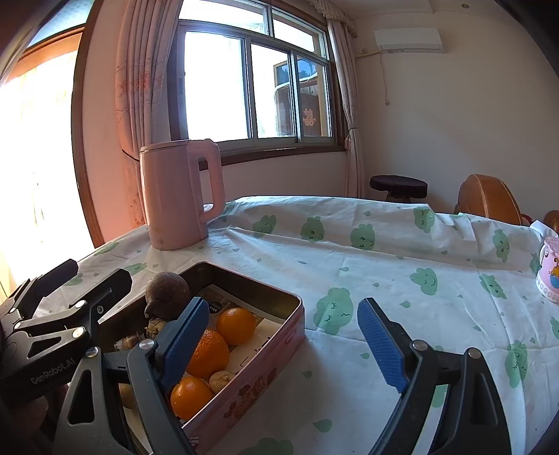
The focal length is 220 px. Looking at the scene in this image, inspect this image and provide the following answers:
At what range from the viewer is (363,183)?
2.232 meters

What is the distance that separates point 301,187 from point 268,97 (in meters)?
0.813

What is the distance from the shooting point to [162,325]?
0.172m

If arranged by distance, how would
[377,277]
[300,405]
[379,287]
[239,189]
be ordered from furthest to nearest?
[239,189] → [377,277] → [379,287] → [300,405]

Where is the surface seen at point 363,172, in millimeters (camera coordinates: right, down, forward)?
(909, -766, 2188)

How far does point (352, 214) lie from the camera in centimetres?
37.0

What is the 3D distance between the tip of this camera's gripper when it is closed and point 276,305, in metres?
0.086

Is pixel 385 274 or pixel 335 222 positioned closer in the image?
pixel 385 274

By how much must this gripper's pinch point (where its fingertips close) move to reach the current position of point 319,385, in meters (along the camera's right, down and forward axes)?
(0.029, 0.081, 0.015)

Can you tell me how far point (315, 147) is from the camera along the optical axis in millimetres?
1789

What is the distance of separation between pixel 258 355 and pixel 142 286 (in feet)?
0.827

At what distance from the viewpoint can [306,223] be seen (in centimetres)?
39.5

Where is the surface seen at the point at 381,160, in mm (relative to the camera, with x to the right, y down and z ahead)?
(1138, -924, 2150)

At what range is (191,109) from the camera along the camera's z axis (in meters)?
1.020

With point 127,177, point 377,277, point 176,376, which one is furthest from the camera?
point 127,177

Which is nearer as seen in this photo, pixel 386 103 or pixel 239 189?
pixel 239 189

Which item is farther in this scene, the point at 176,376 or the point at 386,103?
the point at 386,103

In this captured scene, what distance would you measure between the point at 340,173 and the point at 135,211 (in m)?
1.960

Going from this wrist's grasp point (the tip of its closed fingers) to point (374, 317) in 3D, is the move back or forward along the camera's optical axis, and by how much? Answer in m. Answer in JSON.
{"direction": "back", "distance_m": 0.042}

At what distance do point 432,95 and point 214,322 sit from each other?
102.99 inches

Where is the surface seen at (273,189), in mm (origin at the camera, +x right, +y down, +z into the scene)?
(-64, -377, 1548)

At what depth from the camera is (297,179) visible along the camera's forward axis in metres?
1.706

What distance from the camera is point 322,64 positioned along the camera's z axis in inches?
65.25

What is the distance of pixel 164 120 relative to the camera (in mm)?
845

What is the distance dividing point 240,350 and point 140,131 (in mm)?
999

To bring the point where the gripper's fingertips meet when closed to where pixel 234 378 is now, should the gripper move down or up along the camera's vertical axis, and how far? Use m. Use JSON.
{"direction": "down", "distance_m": 0.050}

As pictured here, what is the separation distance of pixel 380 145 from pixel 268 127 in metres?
1.376
